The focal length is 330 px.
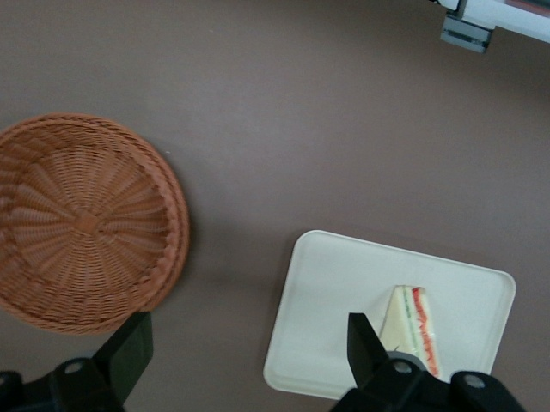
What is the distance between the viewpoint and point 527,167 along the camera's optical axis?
20.91 inches

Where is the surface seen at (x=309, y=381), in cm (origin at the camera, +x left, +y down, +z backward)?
(-5.3, 27.7, -53.7)

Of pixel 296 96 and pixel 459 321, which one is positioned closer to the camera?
pixel 296 96

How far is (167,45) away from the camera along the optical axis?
46.6 cm

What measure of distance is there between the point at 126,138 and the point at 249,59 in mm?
205

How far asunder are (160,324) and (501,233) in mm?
563

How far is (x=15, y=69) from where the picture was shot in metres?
0.454

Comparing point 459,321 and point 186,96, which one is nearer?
point 186,96

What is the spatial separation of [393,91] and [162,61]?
1.113 ft

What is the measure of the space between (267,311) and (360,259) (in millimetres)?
166

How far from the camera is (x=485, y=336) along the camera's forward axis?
1.829ft

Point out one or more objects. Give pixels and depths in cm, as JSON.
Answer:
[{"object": "cream tray", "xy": [344, 284], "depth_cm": 52.5}, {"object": "round reddish-brown wicker basket", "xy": [86, 223], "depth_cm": 47.1}, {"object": "sandwich", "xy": [415, 330], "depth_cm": 47.9}]

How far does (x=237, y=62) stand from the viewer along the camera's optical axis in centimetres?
47.7

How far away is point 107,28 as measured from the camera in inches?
18.01

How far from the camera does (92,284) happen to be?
48.3 centimetres

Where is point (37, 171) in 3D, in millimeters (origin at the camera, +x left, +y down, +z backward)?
(333, -55, -459)

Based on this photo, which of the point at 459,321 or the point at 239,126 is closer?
the point at 239,126

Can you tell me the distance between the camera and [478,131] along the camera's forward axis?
20.39 inches
